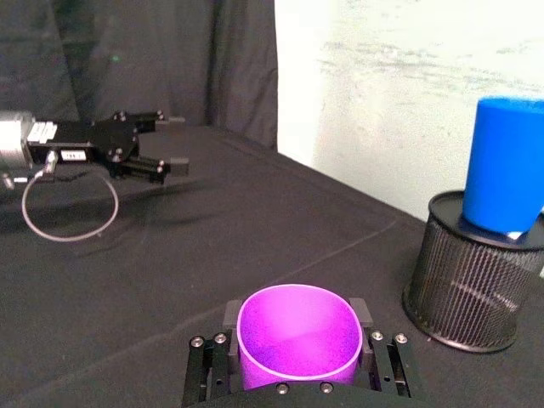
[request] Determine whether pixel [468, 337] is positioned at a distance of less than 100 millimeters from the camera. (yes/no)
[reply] no
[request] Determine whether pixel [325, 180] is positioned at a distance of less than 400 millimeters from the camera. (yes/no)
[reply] no
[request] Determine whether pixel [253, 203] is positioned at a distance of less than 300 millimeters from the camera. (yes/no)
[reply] no
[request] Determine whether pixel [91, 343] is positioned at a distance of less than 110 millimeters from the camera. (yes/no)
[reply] no
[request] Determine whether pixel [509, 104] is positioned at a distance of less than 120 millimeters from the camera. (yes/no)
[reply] no
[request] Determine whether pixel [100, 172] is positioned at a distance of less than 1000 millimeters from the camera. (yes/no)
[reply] yes
